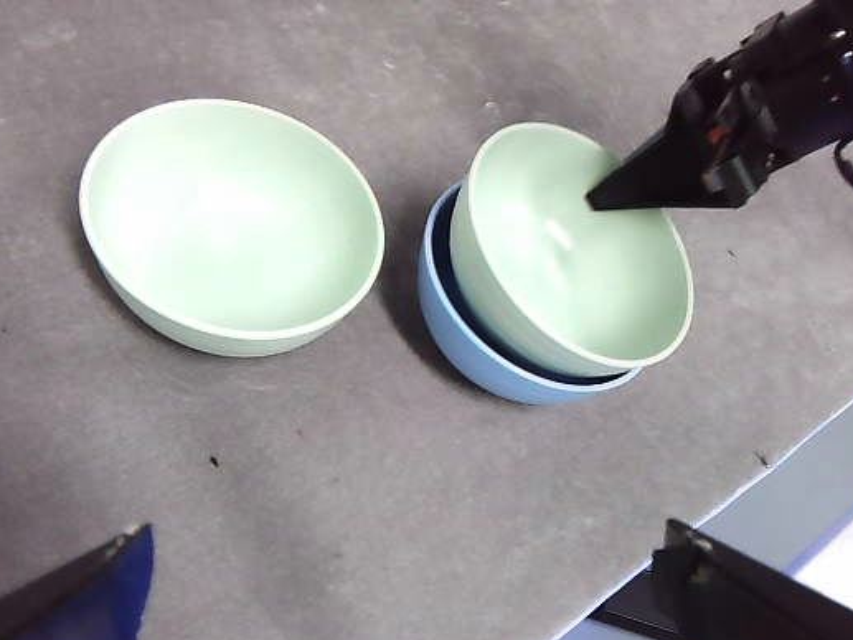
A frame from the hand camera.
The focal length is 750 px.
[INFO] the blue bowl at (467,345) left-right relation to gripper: right
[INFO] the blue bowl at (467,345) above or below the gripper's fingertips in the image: above
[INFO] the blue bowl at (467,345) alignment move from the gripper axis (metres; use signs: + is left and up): [-0.028, -0.030]
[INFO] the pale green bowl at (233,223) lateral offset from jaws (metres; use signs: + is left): +0.093
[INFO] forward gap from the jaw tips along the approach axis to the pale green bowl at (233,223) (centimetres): 29.3
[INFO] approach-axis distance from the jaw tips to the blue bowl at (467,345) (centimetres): 22.7
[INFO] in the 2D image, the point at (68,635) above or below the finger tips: below
